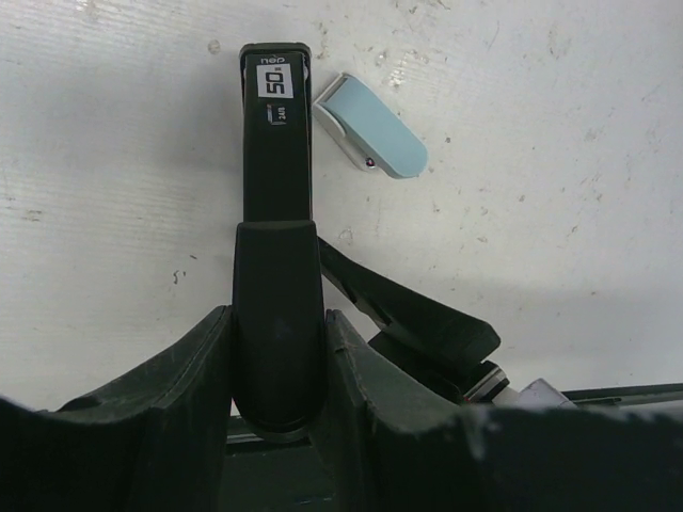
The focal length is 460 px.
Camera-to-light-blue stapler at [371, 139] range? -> 25.0 cm
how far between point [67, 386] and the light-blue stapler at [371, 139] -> 23.2 cm
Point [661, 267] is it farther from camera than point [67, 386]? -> yes
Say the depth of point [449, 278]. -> 37.7 cm
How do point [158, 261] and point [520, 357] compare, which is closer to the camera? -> point [158, 261]
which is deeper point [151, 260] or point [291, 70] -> point [151, 260]
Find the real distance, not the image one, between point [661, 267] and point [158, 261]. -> 50.3 cm
